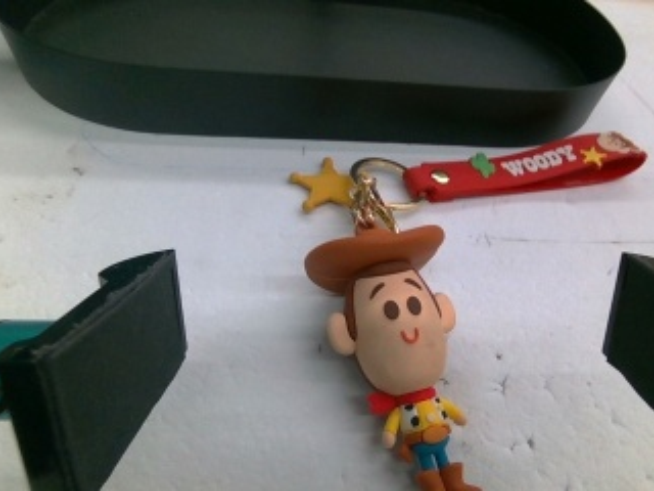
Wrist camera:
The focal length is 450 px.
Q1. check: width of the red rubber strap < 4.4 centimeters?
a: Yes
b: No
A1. a

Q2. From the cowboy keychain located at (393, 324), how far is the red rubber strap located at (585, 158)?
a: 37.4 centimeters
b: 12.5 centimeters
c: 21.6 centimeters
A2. b

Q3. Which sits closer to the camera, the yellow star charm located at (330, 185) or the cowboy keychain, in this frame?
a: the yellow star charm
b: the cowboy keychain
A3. b

